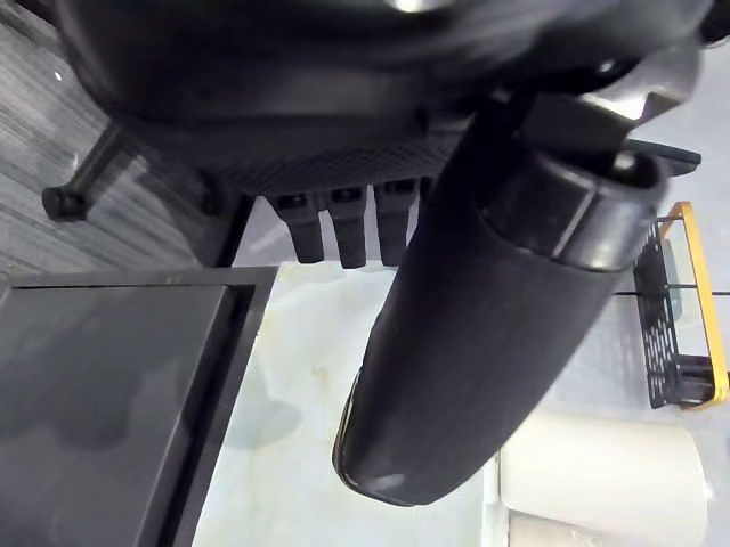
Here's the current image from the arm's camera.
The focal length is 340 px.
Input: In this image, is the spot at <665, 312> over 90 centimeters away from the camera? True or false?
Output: false
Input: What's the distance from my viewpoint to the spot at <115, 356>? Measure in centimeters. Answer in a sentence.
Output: From the viewpoint of this photo, the spot at <115, 356> is 25.0 centimeters away.
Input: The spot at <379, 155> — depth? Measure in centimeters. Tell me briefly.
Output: The camera depth at the spot at <379, 155> is 6.7 centimeters.
